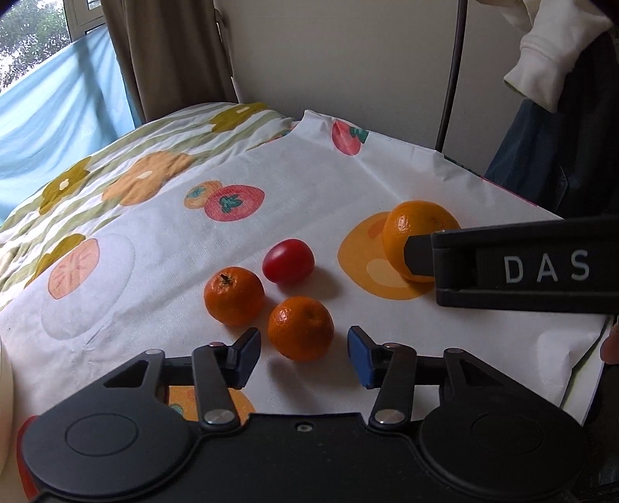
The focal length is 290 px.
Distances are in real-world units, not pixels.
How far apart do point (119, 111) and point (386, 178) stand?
150.8 cm

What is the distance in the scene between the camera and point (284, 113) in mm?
1099

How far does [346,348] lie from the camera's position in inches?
6.63

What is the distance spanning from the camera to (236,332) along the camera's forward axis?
181 millimetres

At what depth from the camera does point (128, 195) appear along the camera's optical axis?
0.65 metres

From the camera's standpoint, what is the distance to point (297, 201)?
0.27 m

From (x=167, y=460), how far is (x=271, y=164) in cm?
31.3

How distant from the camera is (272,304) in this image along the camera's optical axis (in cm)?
19.2

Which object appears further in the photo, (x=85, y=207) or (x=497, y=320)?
(x=85, y=207)

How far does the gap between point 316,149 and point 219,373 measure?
0.993 feet

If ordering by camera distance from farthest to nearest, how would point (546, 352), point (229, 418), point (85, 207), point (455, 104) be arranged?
1. point (85, 207)
2. point (455, 104)
3. point (546, 352)
4. point (229, 418)

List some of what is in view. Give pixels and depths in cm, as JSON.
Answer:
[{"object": "fruit-print cloth", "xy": [348, 182], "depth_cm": 27.8}]

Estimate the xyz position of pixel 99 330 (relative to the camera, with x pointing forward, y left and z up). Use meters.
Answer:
(0.186, 0.166, -0.050)

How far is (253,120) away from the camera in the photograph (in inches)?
31.45

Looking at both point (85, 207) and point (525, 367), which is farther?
point (85, 207)

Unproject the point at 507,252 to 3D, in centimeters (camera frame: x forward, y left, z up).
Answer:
(6.0, -5.2, 0.4)

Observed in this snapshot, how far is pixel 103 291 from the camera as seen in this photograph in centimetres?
21.2

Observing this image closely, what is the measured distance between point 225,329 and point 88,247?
215mm
